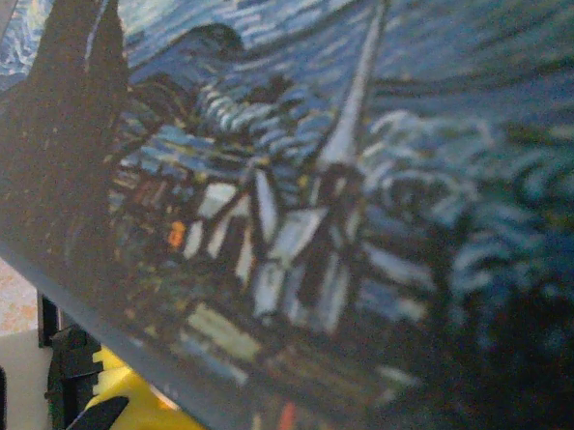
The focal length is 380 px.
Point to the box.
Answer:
(311, 176)

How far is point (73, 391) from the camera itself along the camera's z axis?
0.143m

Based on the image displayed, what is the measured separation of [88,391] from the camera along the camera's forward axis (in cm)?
14.1

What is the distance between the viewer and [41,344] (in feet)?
0.511

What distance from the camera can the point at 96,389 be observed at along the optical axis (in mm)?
139

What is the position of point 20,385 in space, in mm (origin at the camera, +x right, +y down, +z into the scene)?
(-98, 63, 138)

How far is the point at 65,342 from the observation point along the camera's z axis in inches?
5.71

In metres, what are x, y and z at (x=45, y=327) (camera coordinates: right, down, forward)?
(-0.104, 0.048, 0.161)

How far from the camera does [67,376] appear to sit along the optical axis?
5.57 inches

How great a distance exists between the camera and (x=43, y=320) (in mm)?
163

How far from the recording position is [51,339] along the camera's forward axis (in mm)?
155
